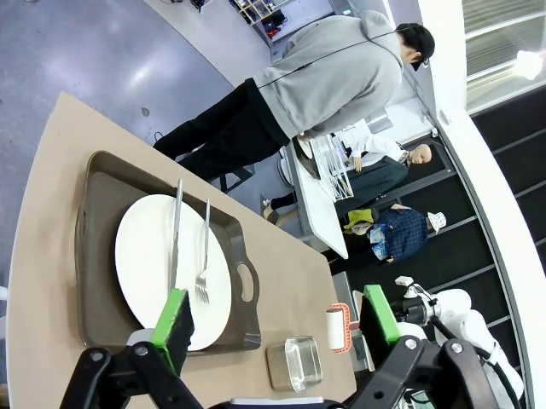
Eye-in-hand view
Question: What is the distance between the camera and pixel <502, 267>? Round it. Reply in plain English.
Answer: The estimated depth of pixel <502, 267> from the camera is 3.3 m.

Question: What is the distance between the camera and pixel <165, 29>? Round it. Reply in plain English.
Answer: The estimated depth of pixel <165, 29> from the camera is 2.4 m.

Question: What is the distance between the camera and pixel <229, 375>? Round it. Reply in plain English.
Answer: The estimated depth of pixel <229, 375> from the camera is 0.5 m.

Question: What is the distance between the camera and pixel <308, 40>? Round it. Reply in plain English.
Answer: The estimated depth of pixel <308, 40> from the camera is 1.1 m.

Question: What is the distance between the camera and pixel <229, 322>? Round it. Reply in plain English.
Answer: The estimated depth of pixel <229, 322> from the camera is 0.6 m.

